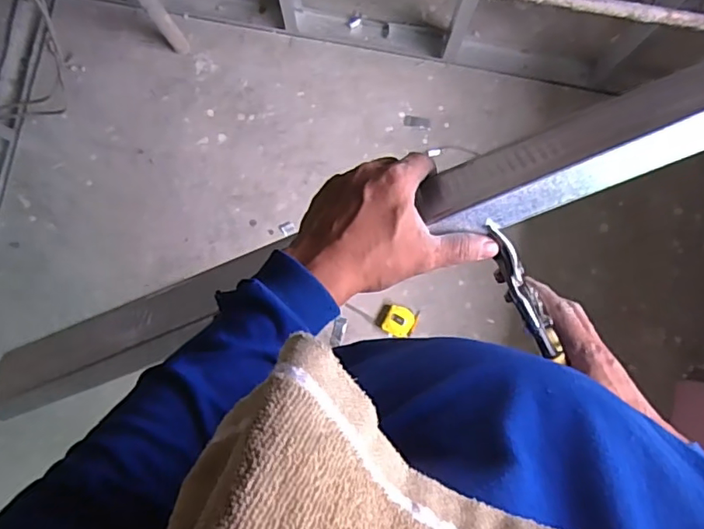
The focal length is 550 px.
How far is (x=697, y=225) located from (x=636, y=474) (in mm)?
1242

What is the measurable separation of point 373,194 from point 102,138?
119.6 centimetres

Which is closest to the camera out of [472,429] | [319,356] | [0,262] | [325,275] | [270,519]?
[270,519]

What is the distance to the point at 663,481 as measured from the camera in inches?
9.61

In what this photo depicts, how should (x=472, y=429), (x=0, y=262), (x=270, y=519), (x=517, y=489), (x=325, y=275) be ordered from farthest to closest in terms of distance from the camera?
1. (x=0, y=262)
2. (x=325, y=275)
3. (x=472, y=429)
4. (x=517, y=489)
5. (x=270, y=519)

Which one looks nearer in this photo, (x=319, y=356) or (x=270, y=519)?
(x=270, y=519)

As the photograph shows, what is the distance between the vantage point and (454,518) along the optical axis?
0.18 metres

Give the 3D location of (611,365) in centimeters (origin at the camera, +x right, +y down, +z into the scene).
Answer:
(20.9, 8.1, 44.0)

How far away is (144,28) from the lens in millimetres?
1362

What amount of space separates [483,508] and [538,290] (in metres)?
0.32

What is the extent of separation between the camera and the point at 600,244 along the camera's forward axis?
1.28 metres

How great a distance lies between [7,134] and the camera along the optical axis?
4.454 ft

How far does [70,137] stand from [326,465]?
1.44 m

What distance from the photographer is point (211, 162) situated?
1.35 m

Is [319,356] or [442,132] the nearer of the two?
[319,356]

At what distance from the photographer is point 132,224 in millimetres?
1348

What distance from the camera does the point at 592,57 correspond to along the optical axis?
1.31 metres

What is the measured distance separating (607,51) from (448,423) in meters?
1.30

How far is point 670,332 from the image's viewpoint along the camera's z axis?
1280 mm

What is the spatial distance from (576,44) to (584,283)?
0.57 m

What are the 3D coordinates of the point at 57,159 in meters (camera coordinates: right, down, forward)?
(-0.724, -0.259, 1.345)

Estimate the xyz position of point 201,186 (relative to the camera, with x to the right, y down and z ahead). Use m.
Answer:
(-0.371, -0.193, 1.353)

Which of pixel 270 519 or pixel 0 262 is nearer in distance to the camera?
pixel 270 519
